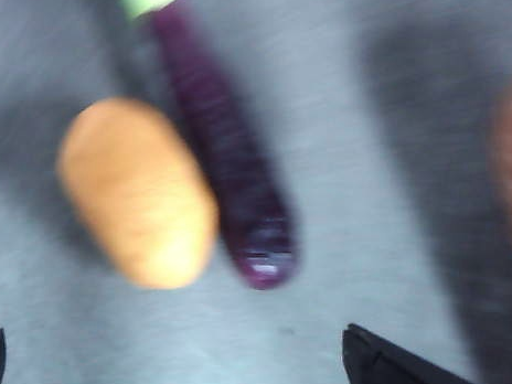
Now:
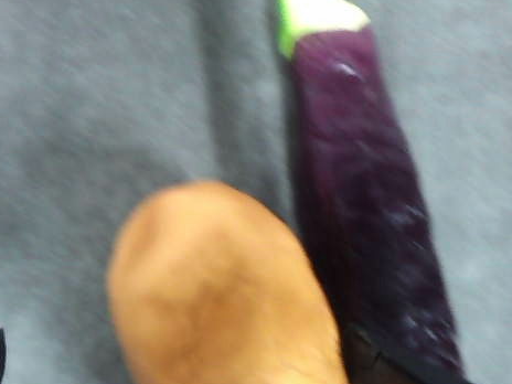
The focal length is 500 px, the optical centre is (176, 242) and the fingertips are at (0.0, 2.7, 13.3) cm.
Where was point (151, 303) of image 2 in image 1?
[81, 159]
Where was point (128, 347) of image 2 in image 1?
[74, 187]
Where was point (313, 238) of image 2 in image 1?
[184, 129]
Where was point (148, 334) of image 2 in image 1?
[83, 173]
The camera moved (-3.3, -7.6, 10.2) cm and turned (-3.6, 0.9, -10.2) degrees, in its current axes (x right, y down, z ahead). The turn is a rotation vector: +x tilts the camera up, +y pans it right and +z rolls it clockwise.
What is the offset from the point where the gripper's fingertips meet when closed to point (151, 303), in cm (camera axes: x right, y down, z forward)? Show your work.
Match in image 1: (81, 159)
Lens distortion: small
Corrected for the turn = (81, 159) rotated by (3.6, -0.9, 10.2) degrees = (91, 110)
Disparity in y = 110 - 303 = -193 px
Pixels from centre = 110 - 242 = -132 px
Depth = (focal length × move down - pixels from centre × move ahead) / disparity = (500 × (-7.6) - (-132) × 10.2) / (-193) = (-3800 - (-1346.4)) / (-193) = -2453.6 / (-193) = 12.7 cm
Right of the camera = (x - centre x) × depth / focal length = (151 - 176) × 12.7 / 500 = -0.6 cm
Down from the camera = (y - centre y) × depth / focal length = (303 - 242) × 12.7 / 500 = 1.5 cm
Offset = (right, down, depth) - fingertips = (-0.6, 1.5, 12.7) - (0.0, 2.7, 13.3) = (-0.6, -1.2, -0.6) cm
Is that point where the fingertips would close? maybe
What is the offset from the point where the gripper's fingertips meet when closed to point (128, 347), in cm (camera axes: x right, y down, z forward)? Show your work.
Match in image 1: (74, 187)
Lens distortion: small
Corrected for the turn = (74, 187) rotated by (3.6, -0.9, 10.2) degrees = (79, 137)
Disparity in y = 137 - 347 = -210 px
Pixels from centre = 137 - 242 = -105 px
Depth = (focal length × move down - pixels from centre × move ahead) / disparity = (500 × (-7.6) - (-105) × 10.2) / (-210) = (-3800 - (-1071)) / (-210) = -2729 / (-210) = 13.0 cm
Right of the camera = (x - centre x) × depth / focal length = (128 - 176) × 13.0 / 500 = -1.2 cm
Down from the camera = (y - centre y) × depth / focal length = (347 - 242) × 13.0 / 500 = 2.7 cm
Offset = (right, down, depth) - fingertips = (-1.2, 2.7, 13.0) - (0.0, 2.7, 13.3) = (-1.2, 0.0, -0.3) cm
Is that point where the fingertips would close? yes
